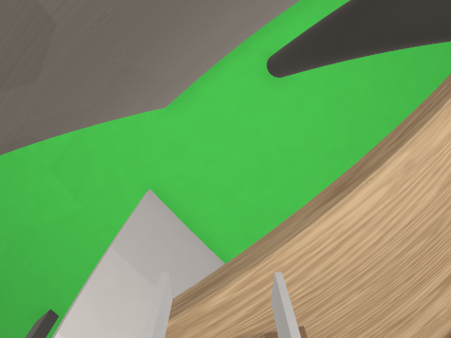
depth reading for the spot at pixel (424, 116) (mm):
153
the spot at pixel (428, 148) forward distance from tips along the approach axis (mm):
52
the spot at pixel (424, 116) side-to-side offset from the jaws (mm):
144 to the right
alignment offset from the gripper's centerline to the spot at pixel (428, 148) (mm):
143 to the right; 59 up
